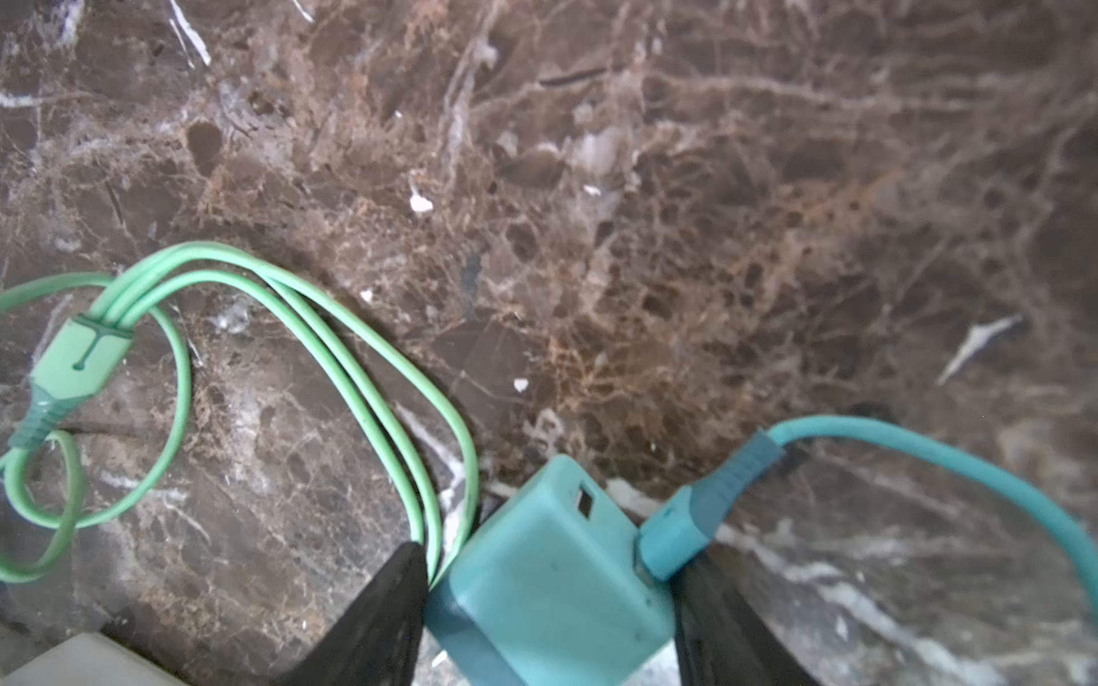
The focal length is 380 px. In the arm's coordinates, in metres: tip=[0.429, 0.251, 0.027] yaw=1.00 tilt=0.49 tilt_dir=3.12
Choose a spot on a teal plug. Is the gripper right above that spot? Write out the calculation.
Teal plug: at (553, 570)
Spot straight below the gripper: (549, 560)
Offset right in the image ≈ 0.006 m
Offset up in the image ≈ 0.010 m, ignoring height (the point only appears below the landing spot because of the viewpoint)
Image right, in the arm's axes = (cos(yaw), sin(yaw)) = (cos(1.00), sin(1.00)) = (0.540, 0.841)
Image up, in the arm's axes = (-sin(yaw), cos(yaw)) = (-0.841, 0.540)
Move = offset right × image right + offset up × image up = 0.006 × (0.540, 0.841) + 0.010 × (-0.841, 0.540) = (-0.005, 0.010) m
Target = tip + move = (0.429, 0.251) + (-0.005, 0.010) = (0.424, 0.261) m
Distance to move = √((-0.005)² + 0.010²) = 0.011 m
Lined up (within 0.02 m)? 0.011 < 0.02, so yes
